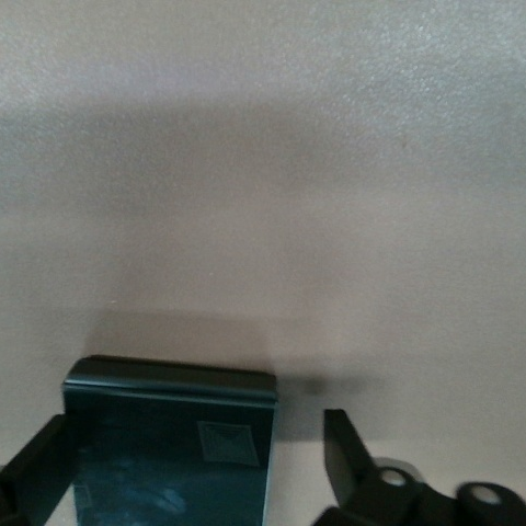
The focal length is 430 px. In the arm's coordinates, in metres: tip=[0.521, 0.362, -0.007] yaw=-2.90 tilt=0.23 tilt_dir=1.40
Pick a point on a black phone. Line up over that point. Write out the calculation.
Black phone: pixel (168, 438)
Going straight down, the gripper lands at: (201, 419)
Error right in the picture ≈ -0.008 m
Error up in the picture ≈ 0.011 m, after correcting for the viewing angle (in raw pixels, the point is below the landing spot)
Picture right, in the arm's axes = (cos(yaw), sin(yaw)) = (cos(-2.90), sin(-2.90)) = (-0.971, -0.239)
Picture up, in the arm's axes = (-sin(yaw), cos(yaw)) = (0.239, -0.971)
Move = error right · picture right + error up · picture up = -0.008 · (-0.971, -0.239) + 0.011 · (0.239, -0.971) = (0.010, -0.009) m
Target = tip + move = (0.521, 0.362) + (0.010, -0.009) = (0.531, 0.353) m
Length of the move = √(0.010² + (-0.009)²) = 0.013 m
Lined up before the move (within 0.02 m)? 0.013 < 0.02, so yes
